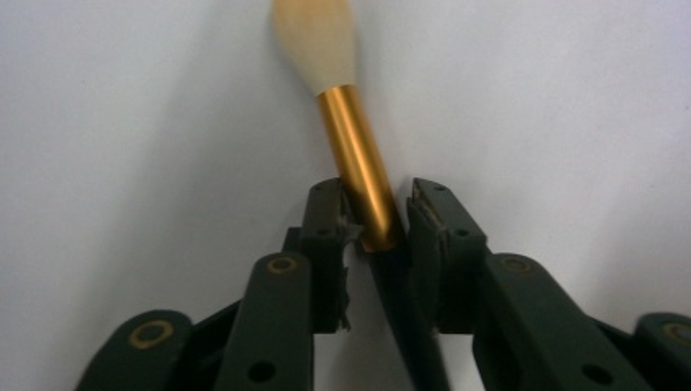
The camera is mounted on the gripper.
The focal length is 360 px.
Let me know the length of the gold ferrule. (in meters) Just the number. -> 0.043
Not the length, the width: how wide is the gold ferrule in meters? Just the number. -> 0.011
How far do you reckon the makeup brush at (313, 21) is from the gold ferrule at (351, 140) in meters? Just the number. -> 0.039
